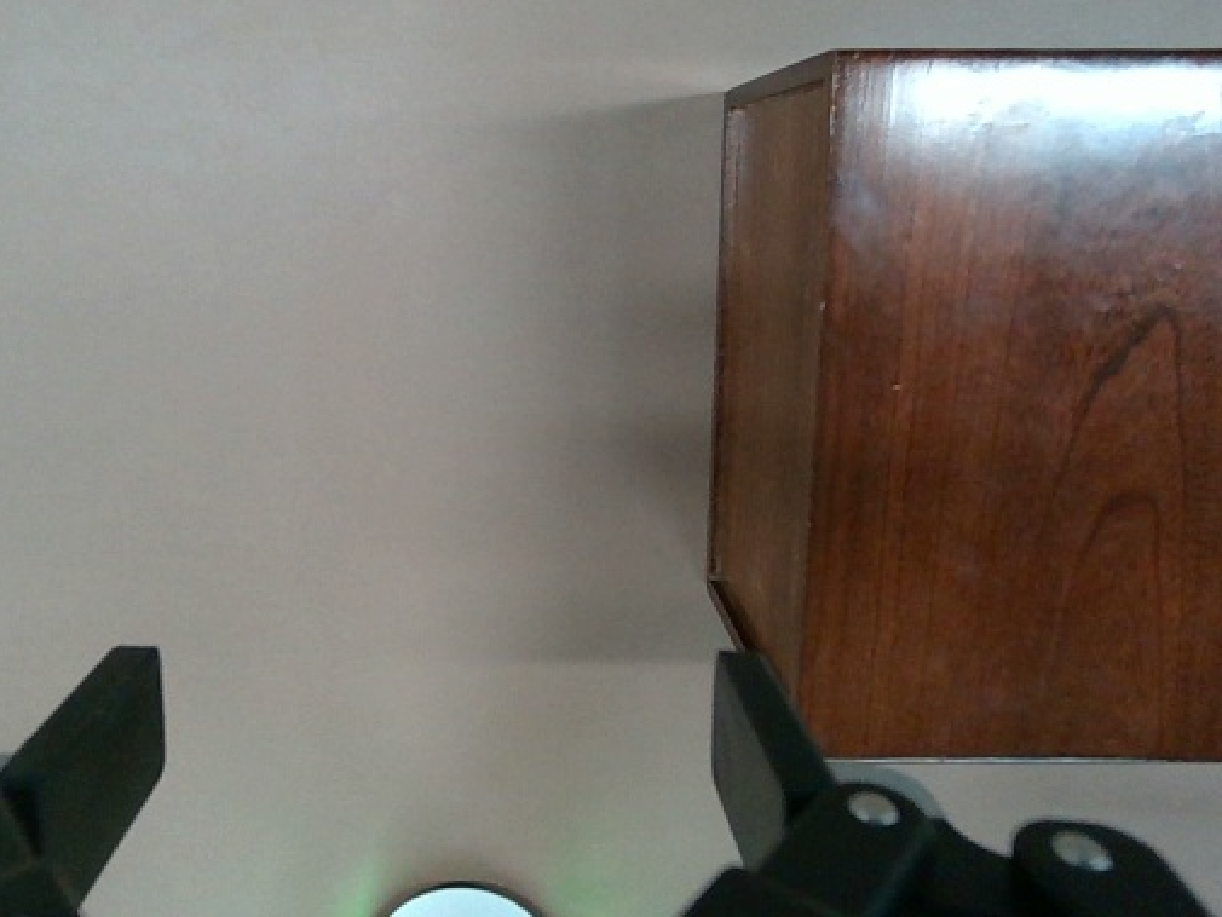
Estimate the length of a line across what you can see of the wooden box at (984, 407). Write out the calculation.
Actual span: about 33.7 cm
Opposite edges: (984, 52), (984, 753)
Apparent span = 753 - 52 = 701 px
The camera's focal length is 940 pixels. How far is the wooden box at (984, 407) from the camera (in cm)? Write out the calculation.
Depth = focal length * actual span / apparent span = 940 * 33.7 / 701 = 45.2 cm
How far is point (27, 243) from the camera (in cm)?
64.0
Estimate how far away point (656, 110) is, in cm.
62.0
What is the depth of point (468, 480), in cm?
66.5
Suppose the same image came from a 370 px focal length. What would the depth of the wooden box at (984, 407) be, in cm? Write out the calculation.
Depth = focal length * actual span / apparent span = 370 * 33.7 / 701 = 17.8 cm
